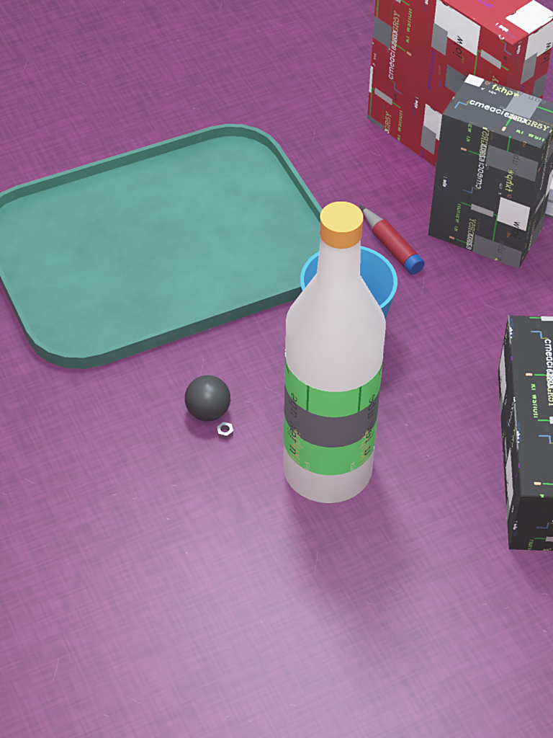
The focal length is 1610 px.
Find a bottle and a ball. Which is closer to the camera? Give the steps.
Bottle: at (333, 368), depth ≈ 120.4 cm
Ball: at (207, 398), depth ≈ 136.6 cm
Depths: 120.4 < 136.6
Closer: bottle
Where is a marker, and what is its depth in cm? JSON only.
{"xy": [394, 242], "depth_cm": 150.9}
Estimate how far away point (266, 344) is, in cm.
145.0
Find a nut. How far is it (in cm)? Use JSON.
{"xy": [227, 427], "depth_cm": 138.7}
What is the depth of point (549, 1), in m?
1.762
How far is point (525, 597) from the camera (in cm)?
128.6
